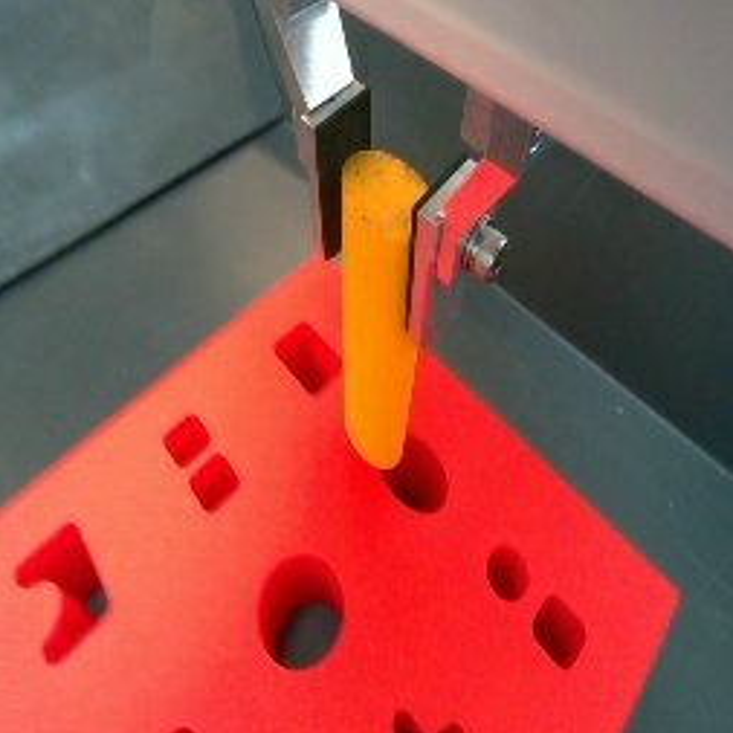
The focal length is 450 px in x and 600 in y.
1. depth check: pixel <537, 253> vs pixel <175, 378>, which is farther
Pixel <537, 253>
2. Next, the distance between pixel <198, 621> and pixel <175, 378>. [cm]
10.0 centimetres
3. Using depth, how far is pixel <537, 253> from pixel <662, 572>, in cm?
16.1 centimetres
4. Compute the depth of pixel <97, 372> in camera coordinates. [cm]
30.3 centimetres
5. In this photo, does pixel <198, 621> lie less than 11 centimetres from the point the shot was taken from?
No
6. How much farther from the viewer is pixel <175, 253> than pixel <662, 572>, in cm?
12.0 centimetres
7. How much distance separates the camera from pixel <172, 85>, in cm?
40.5 centimetres
